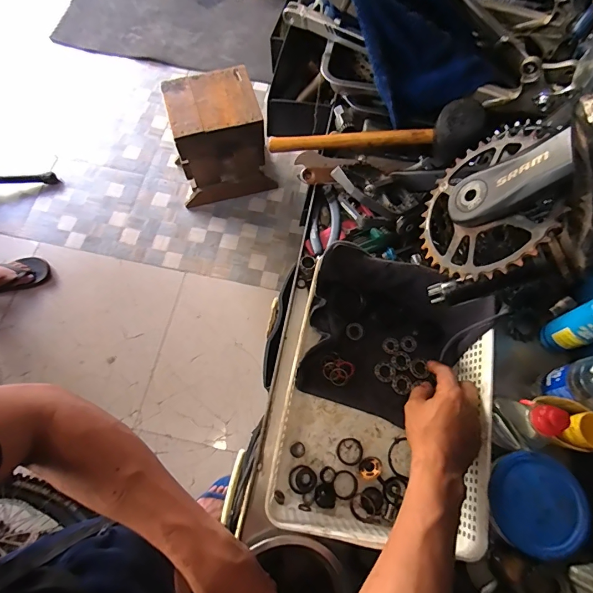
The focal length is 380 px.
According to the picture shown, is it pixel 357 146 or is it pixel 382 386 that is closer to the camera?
pixel 382 386

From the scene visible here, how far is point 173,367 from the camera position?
137.7cm

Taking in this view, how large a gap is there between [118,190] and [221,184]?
44.7 cm

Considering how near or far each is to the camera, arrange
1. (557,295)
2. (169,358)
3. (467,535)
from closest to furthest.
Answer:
(467,535) < (557,295) < (169,358)

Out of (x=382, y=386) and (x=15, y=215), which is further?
(x=15, y=215)

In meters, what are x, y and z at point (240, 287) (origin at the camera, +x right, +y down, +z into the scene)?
(-0.219, -0.033, 1.485)

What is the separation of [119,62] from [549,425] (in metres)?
2.148

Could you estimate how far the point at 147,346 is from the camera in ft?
4.579

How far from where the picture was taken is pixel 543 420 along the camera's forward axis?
397mm

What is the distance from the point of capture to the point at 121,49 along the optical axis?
185.7cm

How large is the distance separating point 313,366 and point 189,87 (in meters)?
1.166

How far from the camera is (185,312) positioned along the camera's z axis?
145.1 centimetres

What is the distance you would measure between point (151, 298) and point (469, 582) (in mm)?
1289

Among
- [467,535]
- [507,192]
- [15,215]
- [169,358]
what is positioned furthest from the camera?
[15,215]

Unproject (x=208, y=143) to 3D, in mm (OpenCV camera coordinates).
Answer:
(-303, -523, 1306)

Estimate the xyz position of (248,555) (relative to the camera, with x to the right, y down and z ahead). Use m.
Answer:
(-0.048, 0.260, 0.384)

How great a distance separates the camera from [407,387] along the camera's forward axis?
0.534 m

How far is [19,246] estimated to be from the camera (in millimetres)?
1509

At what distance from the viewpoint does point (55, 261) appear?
1.476 meters

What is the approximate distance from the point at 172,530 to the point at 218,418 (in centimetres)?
99.4

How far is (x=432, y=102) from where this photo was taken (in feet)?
1.927

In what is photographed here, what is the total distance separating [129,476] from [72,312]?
125.5cm

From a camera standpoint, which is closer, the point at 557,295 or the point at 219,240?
the point at 557,295
